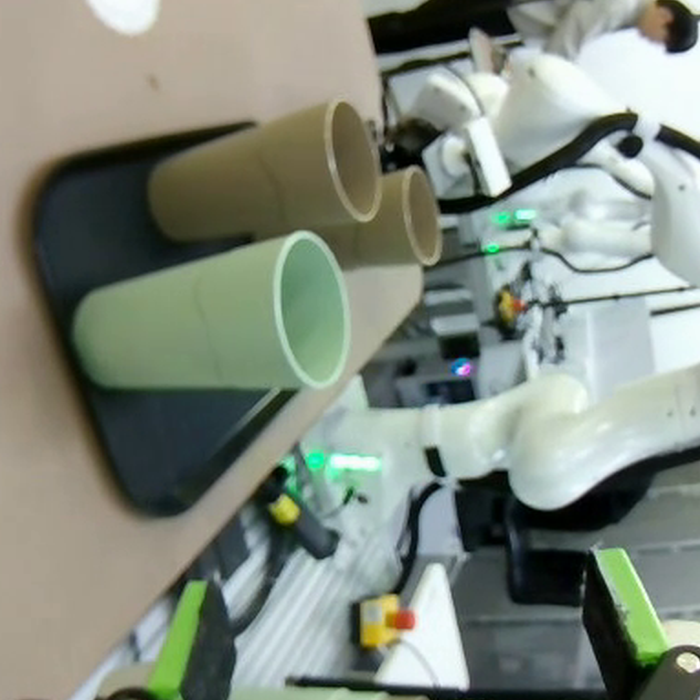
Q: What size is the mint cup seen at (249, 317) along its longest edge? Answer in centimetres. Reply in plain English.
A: It's 17 centimeters long.
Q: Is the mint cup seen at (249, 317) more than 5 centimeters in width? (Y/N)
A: Y.
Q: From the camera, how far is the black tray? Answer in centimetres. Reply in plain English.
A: Depth: 48 centimeters.
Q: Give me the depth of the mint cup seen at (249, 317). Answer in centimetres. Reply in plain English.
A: The depth is 33 centimeters.
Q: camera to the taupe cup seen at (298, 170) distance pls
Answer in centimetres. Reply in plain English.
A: Approximately 41 centimeters.
